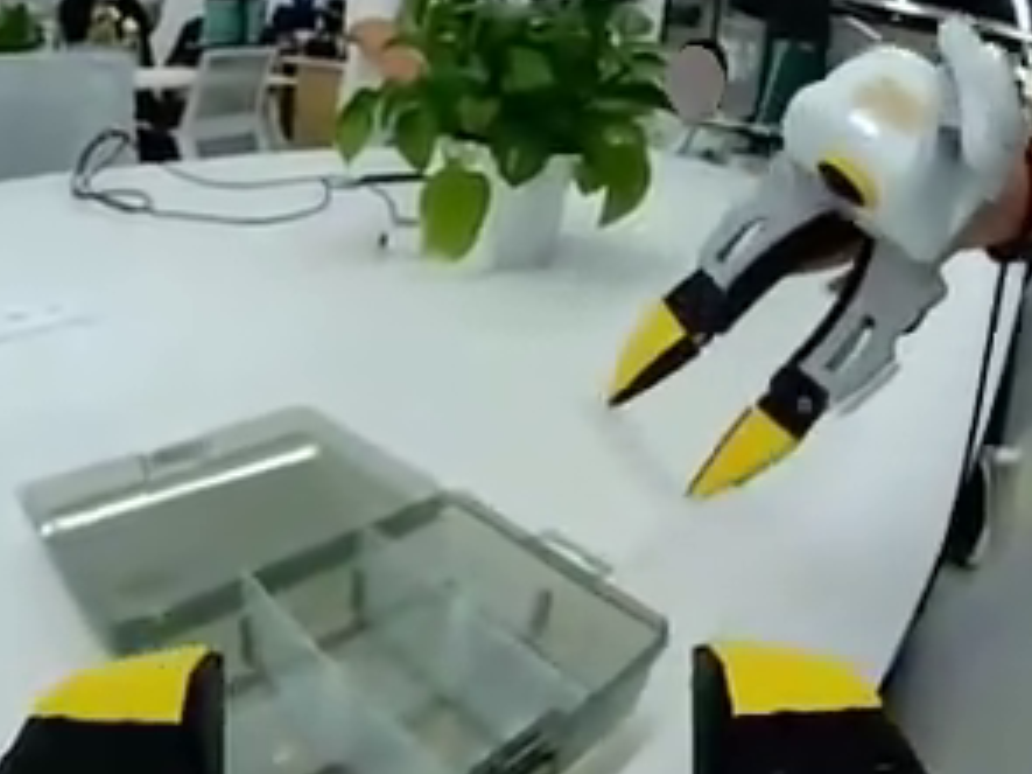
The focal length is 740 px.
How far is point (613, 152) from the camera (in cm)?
69.7
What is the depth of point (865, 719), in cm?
7.8
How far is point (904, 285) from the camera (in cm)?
24.0
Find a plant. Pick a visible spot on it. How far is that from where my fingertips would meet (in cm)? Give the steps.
Where the fingertips would meet: at (472, 675), depth ≈ 11.6 cm
Plant: at (540, 85), depth ≈ 66.5 cm
Forward = object depth - fingertip depth = 66.5 - 11.6 = 54.9 cm
Right of the fingertips ≈ 8.0 cm
Down from the fingertips ≈ -28.8 cm
Straight-line distance = √(forward² + right² + down²) = √(54.9² + 8.0² + (-28.8)²) = 62.5 cm
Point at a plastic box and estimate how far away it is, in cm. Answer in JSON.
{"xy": [428, 656], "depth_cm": 26.7}
